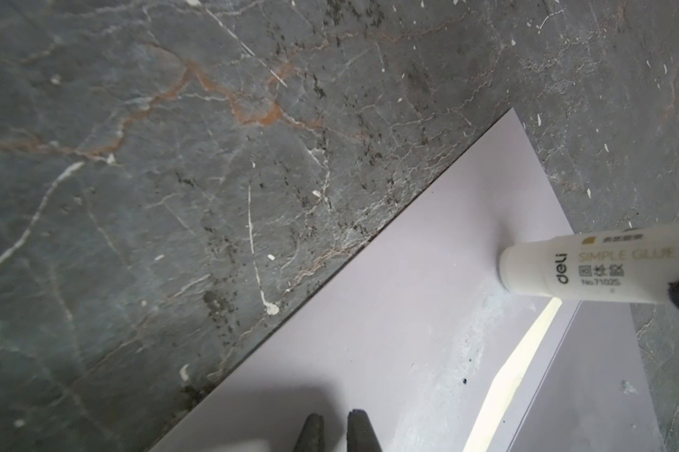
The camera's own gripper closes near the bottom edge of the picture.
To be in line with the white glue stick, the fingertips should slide ten centimetres right.
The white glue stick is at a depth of ten centimetres.
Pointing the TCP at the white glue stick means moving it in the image up.
